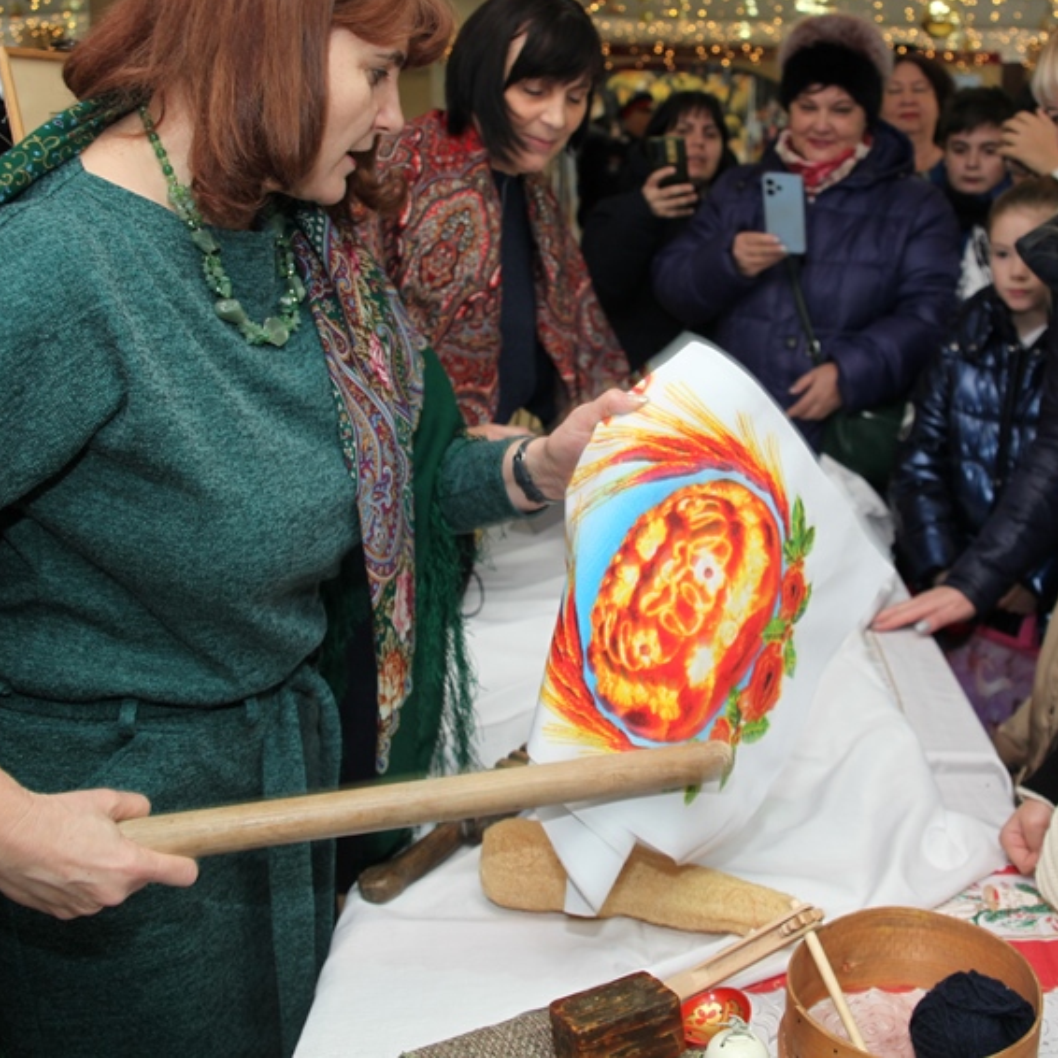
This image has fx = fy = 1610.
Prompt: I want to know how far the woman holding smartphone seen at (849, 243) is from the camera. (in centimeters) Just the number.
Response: 270.0

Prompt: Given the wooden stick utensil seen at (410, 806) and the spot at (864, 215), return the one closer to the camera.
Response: wooden stick utensil seen at (410, 806)

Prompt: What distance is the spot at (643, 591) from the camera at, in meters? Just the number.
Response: 1.359

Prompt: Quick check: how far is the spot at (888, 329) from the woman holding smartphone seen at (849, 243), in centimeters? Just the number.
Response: 17.6

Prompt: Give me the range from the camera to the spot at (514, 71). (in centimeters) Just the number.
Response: 213.7

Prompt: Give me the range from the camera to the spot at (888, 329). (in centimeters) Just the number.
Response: 262.4

